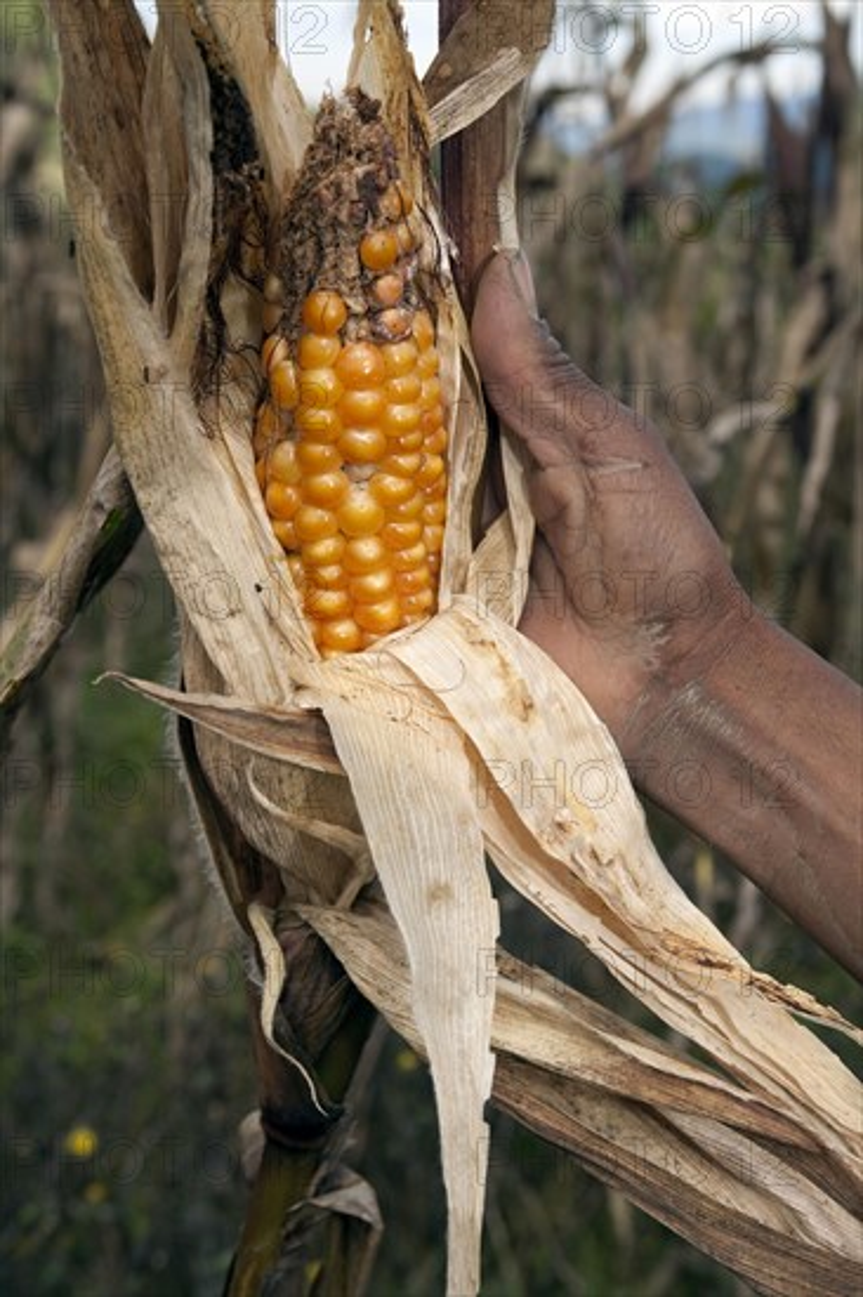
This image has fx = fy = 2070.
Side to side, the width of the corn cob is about 4.7 cm.
